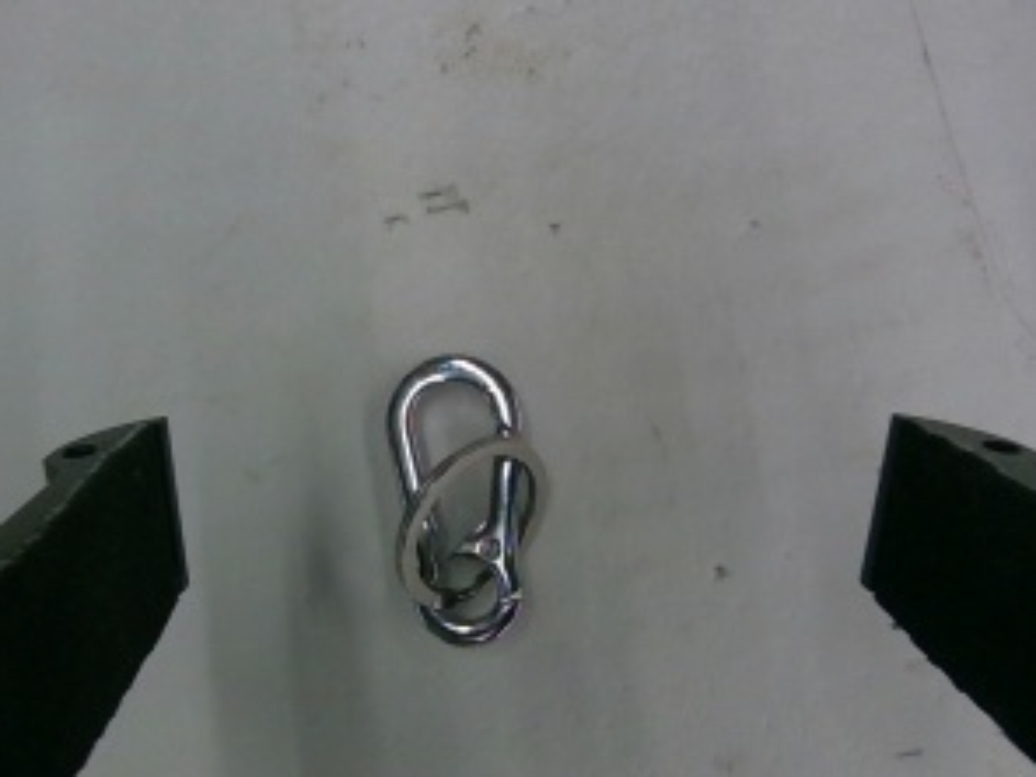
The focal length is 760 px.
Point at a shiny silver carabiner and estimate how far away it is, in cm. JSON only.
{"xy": [488, 547], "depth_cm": 12.9}
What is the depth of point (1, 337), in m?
0.14
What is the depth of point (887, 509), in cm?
9.0
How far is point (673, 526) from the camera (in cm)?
13.5
